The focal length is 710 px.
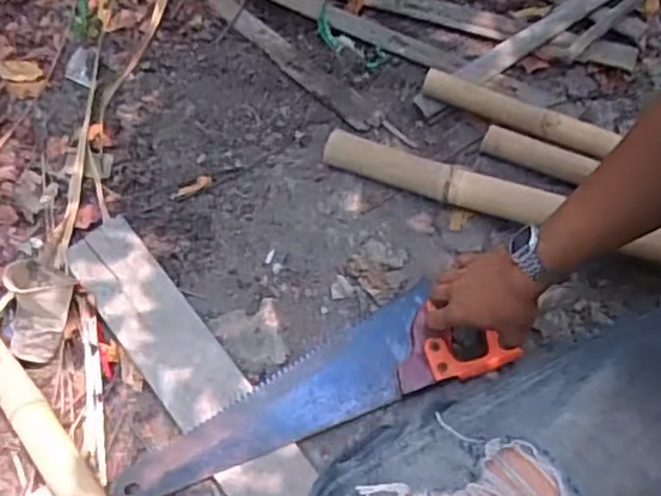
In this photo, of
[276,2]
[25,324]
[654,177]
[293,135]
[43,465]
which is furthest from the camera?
[276,2]

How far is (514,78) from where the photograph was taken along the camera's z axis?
0.996m

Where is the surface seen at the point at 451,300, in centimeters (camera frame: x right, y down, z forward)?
(12.6, 5.5, 74.4)

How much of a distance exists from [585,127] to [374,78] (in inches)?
11.61

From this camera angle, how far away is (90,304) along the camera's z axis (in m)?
0.883

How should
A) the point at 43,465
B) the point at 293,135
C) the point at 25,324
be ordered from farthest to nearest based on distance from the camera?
1. the point at 293,135
2. the point at 25,324
3. the point at 43,465

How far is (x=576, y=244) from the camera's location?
0.610 m

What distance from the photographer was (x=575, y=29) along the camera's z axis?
100.9cm

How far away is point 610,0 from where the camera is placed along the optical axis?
3.366ft

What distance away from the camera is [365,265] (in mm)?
895

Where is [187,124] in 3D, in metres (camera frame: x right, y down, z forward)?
(-0.208, -0.179, 1.042)

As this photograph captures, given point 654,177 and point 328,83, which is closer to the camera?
point 654,177

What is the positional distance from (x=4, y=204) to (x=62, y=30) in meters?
0.315

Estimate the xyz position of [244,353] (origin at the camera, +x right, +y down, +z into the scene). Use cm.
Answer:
(-10.4, 12.7, 86.0)

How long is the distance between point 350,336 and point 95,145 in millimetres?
491

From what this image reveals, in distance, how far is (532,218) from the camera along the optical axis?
0.893m

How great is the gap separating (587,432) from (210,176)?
2.522 feet

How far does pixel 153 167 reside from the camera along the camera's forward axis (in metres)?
1.025

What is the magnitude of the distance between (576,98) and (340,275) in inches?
16.09

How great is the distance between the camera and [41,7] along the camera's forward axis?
1141mm

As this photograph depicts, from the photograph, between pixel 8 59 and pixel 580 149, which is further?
pixel 8 59

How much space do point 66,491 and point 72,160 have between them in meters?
0.482

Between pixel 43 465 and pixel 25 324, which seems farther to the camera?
pixel 25 324
